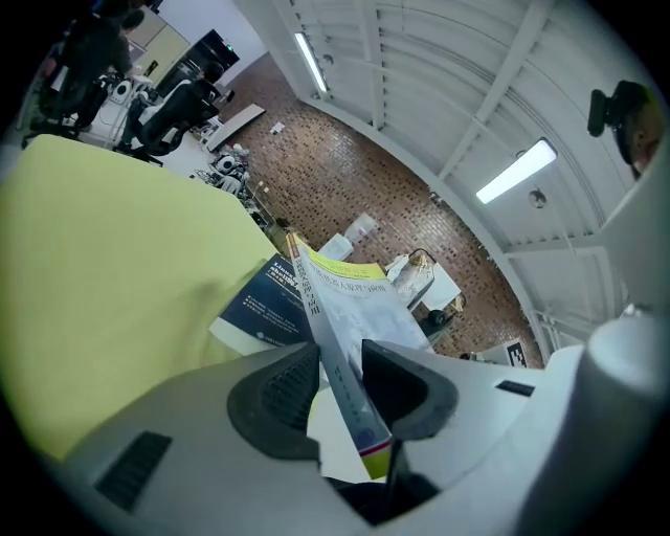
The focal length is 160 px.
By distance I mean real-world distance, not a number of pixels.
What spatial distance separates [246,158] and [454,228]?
4599 millimetres

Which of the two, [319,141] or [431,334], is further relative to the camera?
[319,141]

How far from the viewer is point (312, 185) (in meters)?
2.711

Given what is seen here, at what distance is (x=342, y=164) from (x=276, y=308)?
305.2cm

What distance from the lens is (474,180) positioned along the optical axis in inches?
73.01

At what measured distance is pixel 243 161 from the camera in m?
2.912

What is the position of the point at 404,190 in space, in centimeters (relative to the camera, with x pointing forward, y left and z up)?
(239.6, -112.2, 128.1)

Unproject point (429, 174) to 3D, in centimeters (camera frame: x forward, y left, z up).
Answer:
(229.9, -159.6, 159.8)

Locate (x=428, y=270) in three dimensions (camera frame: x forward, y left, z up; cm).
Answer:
(184.7, -115.2, -5.7)

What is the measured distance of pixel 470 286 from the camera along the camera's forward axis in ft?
7.092

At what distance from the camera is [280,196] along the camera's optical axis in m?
2.831

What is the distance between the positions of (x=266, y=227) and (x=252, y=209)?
35.8 centimetres

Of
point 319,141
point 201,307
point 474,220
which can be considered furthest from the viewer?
point 319,141

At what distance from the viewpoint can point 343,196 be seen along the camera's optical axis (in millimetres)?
2598

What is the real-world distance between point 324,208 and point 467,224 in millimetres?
2475

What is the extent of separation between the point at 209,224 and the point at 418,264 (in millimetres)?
2142

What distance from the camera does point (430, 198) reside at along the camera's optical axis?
7.569 ft

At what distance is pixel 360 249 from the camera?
2547mm

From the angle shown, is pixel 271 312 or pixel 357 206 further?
pixel 357 206

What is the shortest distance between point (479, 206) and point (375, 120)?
2.432 m

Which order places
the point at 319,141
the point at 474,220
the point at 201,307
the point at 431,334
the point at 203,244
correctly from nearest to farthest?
the point at 201,307 → the point at 203,244 → the point at 431,334 → the point at 474,220 → the point at 319,141

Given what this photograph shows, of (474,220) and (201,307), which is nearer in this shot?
(201,307)

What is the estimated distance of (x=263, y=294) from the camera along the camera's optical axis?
235 mm
